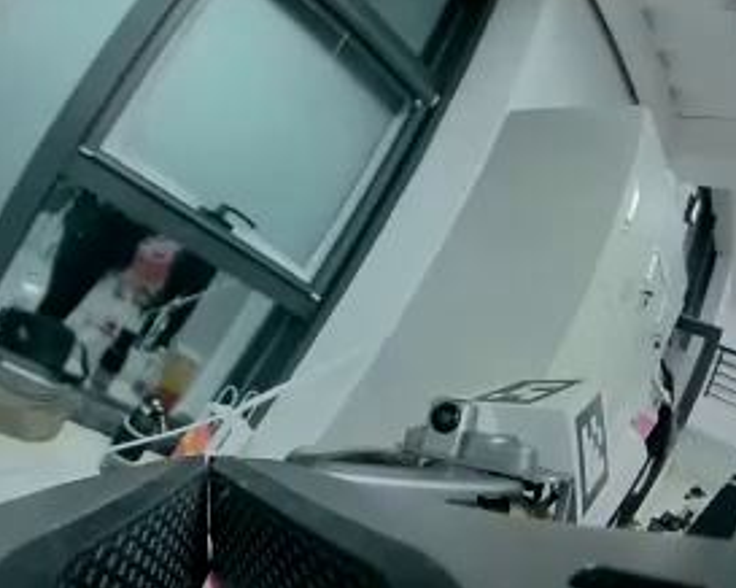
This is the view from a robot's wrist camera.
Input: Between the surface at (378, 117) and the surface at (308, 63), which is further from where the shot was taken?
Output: surface at (378, 117)
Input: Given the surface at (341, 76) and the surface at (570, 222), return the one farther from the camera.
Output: surface at (341, 76)
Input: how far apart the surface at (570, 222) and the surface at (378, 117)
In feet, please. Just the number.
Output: 2.4
